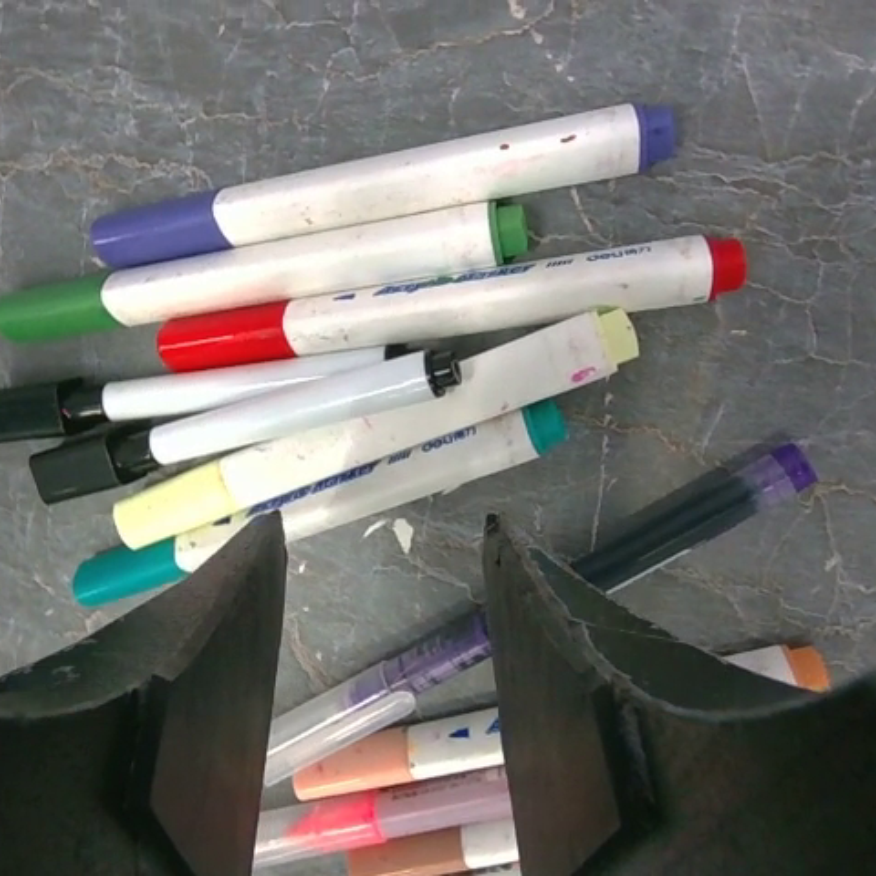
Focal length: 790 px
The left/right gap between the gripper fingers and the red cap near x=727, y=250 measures sixty-five millimetres right.
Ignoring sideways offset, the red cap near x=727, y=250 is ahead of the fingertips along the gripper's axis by forty millimetres.
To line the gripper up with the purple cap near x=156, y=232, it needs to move forty-nine millimetres left.
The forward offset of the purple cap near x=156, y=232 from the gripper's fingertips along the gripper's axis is sixty-one millimetres.
